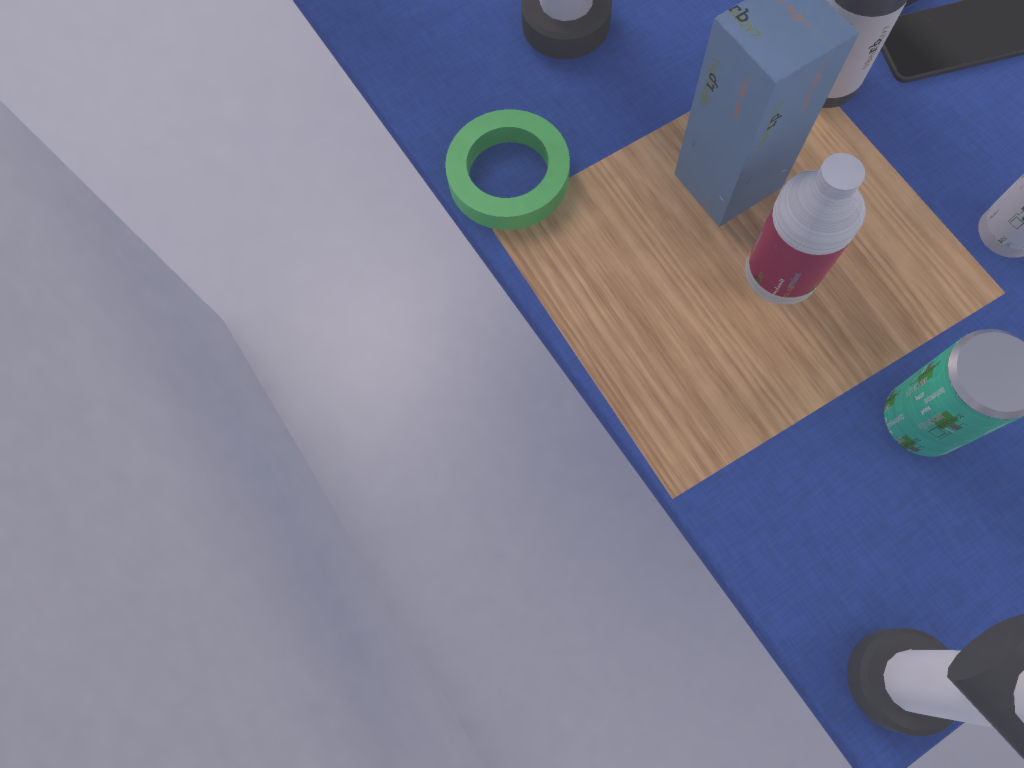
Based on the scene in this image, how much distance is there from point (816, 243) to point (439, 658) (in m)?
1.086

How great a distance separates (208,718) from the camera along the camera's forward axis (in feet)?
1.675

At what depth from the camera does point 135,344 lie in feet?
2.927

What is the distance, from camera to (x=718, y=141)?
25.46 inches

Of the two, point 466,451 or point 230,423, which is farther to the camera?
point 466,451

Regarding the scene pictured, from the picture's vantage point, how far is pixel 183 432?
2.819 feet

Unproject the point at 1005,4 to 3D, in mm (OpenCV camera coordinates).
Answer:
(483, -371, 779)

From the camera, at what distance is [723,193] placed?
686mm

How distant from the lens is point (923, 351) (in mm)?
682

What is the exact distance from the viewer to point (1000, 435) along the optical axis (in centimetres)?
65.6

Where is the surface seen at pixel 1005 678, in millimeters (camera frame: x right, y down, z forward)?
(254, 152, 410)

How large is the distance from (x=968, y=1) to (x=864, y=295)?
0.339 m

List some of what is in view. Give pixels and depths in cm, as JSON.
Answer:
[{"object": "box", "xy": [759, 99], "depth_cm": 56.7}, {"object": "bottle", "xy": [807, 230], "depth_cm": 59.4}]

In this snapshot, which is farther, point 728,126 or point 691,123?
point 691,123

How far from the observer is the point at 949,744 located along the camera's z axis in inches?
53.01

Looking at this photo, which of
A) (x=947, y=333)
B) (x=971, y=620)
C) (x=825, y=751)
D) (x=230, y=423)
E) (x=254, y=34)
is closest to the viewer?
(x=971, y=620)

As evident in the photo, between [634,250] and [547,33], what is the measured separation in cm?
23.2

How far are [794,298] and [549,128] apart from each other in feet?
0.890
